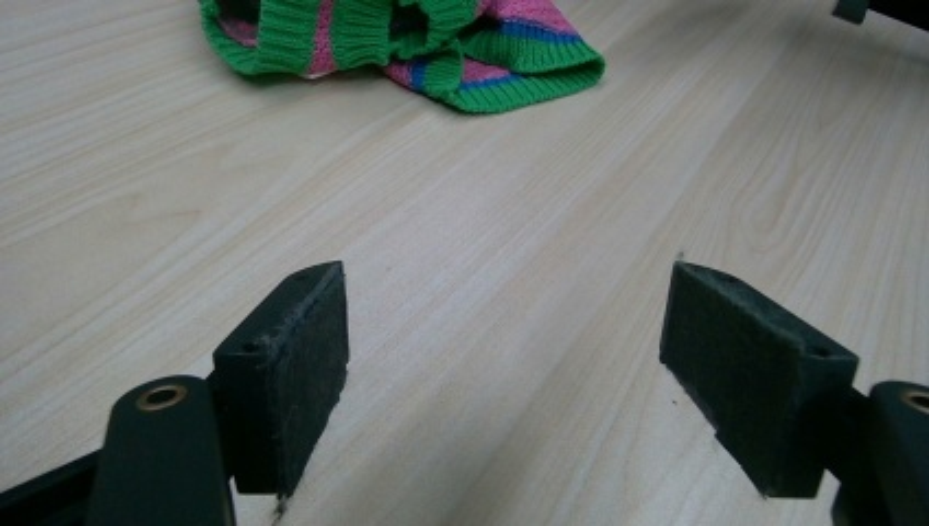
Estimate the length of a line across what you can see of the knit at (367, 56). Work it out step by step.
Physical span ≈ 18.2 cm
Opposite edges: (222, 56), (601, 56)
Apparent span = 601 − 222 = 379 px
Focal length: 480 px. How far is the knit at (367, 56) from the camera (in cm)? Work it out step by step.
Depth = focal length × physical span / apparent span = 480 × 18.2 / 379 = 23.1 cm
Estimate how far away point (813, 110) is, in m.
0.26
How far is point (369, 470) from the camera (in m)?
0.13
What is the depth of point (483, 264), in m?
0.17
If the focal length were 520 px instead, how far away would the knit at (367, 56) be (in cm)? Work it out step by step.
Depth = focal length × physical span / apparent span = 520 × 18.2 / 379 = 25.0 cm
